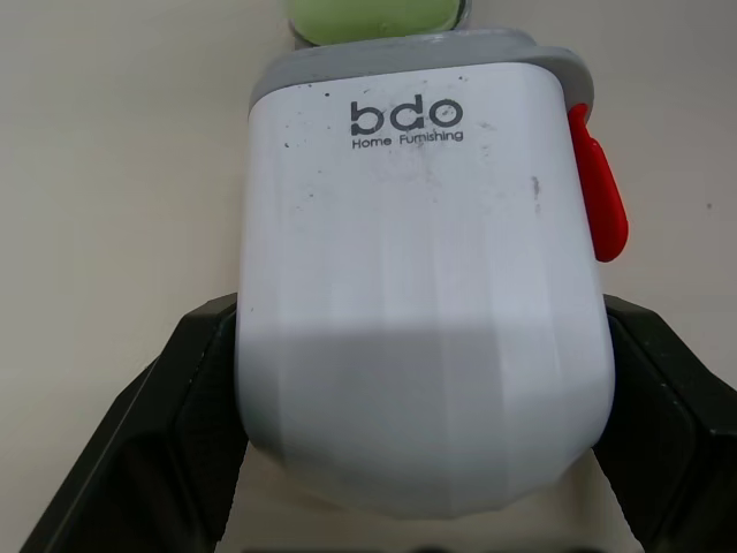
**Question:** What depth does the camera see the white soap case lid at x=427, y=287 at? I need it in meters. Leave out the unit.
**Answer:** 0.068

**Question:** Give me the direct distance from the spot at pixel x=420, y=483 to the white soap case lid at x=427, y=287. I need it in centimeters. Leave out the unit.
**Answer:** 2.8

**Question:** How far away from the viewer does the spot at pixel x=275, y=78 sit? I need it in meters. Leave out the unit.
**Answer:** 0.088

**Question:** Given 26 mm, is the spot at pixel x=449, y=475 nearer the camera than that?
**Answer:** No

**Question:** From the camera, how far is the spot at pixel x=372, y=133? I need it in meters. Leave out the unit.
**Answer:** 0.079

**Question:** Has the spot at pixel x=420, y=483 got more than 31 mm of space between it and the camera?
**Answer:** Yes

